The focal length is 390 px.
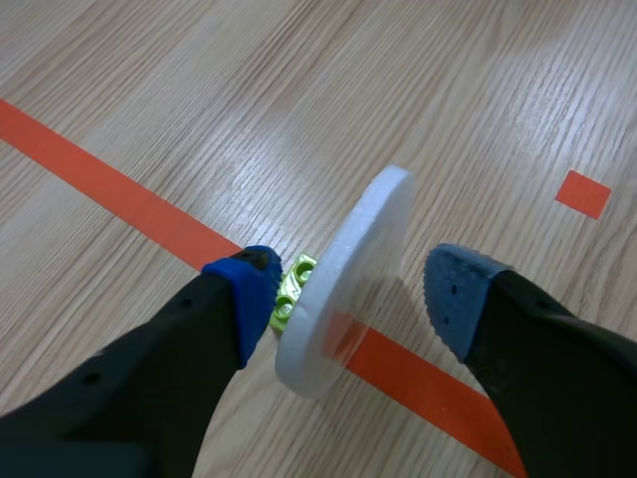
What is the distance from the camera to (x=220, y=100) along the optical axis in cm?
22.2

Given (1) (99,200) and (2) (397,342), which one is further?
(1) (99,200)

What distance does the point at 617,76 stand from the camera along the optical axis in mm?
202

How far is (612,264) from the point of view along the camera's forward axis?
0.550 ft

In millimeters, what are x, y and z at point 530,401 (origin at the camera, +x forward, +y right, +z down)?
(91, 49, 36)

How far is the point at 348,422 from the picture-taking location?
0.155m

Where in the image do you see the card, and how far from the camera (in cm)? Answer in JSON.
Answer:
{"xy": [350, 263], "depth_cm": 8.8}

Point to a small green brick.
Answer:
(296, 289)

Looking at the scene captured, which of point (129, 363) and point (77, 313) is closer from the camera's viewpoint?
point (129, 363)

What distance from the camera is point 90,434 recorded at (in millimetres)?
62

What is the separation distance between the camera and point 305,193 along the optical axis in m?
0.195

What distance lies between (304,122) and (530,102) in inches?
4.67

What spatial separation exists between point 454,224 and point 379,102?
0.263 feet

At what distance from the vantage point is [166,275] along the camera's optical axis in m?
0.186

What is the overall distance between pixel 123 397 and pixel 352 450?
108 mm

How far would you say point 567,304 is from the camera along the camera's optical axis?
0.164m

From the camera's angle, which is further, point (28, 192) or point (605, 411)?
point (28, 192)

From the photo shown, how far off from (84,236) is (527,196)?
0.219 m

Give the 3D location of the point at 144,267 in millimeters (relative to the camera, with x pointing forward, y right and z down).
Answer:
(189, -86, 10)
